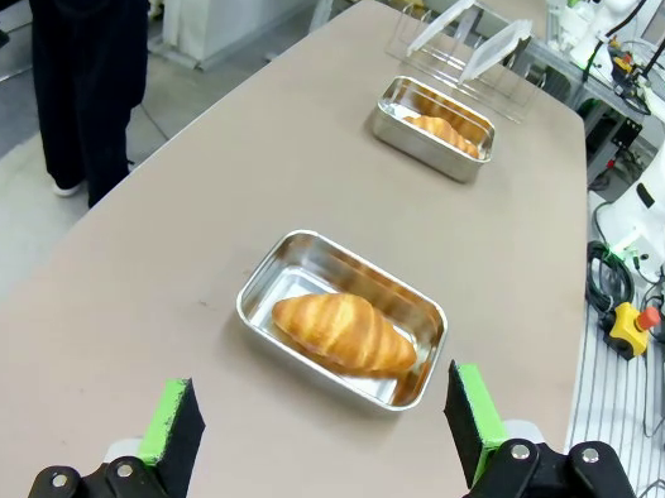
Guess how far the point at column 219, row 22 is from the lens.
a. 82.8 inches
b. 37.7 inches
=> a.
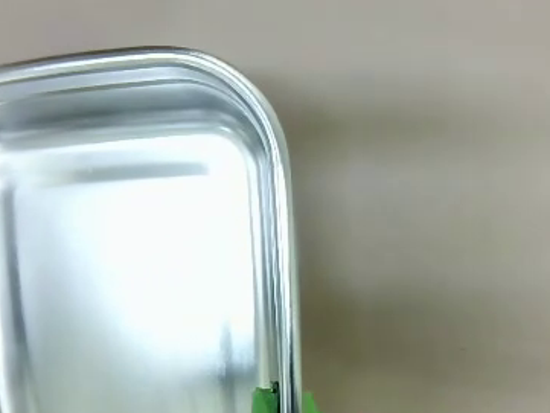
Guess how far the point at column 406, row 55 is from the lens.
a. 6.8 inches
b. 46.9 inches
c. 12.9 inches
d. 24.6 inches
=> a.
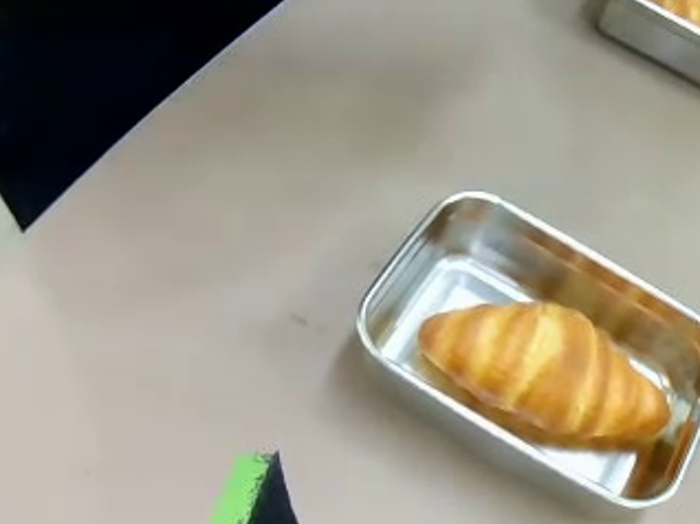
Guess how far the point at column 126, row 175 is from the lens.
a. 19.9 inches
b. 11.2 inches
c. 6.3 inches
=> a.
